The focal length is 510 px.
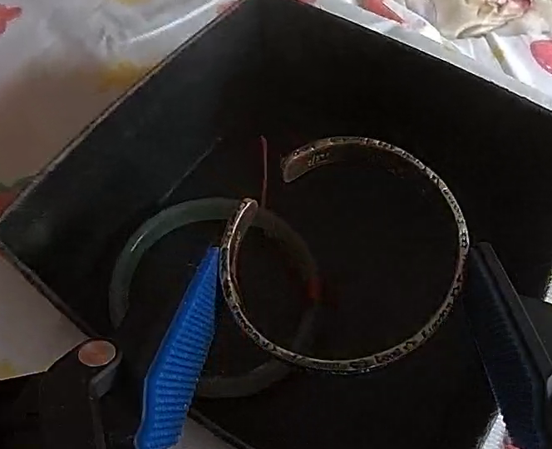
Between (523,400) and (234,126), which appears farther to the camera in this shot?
(234,126)

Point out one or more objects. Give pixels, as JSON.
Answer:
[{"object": "silver cuff bracelet", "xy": [434, 182]}, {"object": "green jade bangle", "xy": [135, 244]}]

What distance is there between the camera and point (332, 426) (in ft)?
0.494

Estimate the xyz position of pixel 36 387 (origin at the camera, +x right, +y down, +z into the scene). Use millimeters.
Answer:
(-42, 30, 80)

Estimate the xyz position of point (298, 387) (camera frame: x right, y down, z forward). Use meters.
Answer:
(0.006, 0.052, 0.158)

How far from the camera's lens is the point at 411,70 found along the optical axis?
6.09 inches

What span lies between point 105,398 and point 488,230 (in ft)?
0.455

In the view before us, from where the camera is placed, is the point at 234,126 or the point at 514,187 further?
the point at 234,126

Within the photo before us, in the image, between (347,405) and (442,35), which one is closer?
(347,405)

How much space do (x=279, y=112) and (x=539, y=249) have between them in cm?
11.3

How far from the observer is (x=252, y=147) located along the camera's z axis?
0.204 meters

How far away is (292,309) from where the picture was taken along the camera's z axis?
170 millimetres

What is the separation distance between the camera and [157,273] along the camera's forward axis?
0.176 metres

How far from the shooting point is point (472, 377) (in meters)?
0.155

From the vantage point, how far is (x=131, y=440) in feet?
0.237

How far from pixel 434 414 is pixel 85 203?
4.92 inches

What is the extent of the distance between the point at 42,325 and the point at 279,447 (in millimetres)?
90

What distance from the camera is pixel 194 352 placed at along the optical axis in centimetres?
10.2
